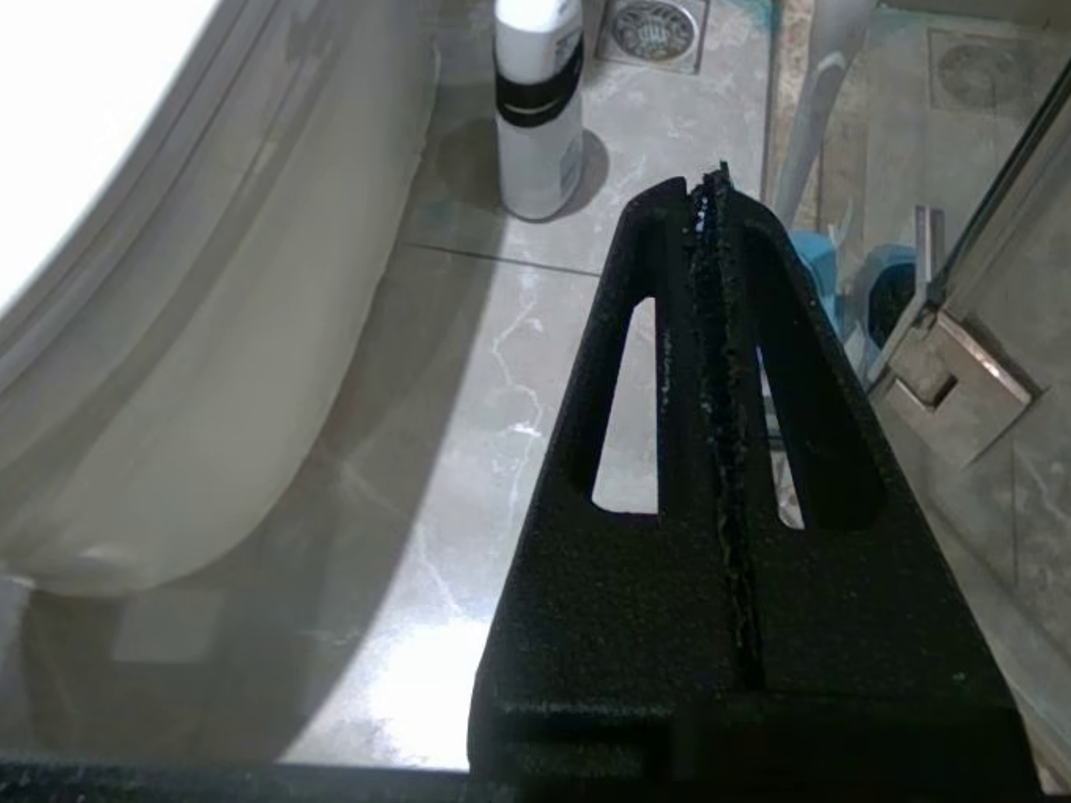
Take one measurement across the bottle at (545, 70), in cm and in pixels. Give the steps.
True span ≈ 5.9 cm
Edge pixels: (496, 70), (581, 70)
Span in the image = 581 − 496 = 85 px
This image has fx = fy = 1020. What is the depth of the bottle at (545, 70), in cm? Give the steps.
Distance from the camera = focal length × true span ÷ span in the image = 1020 × 5.9 ÷ 85 = 70.8 cm
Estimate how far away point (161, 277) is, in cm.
38.3
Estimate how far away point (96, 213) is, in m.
0.332
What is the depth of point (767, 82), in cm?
90.9
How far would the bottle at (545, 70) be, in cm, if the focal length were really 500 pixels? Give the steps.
Distance from the camera = focal length × true span ÷ span in the image = 500 × 5.9 ÷ 85 = 34.7 cm
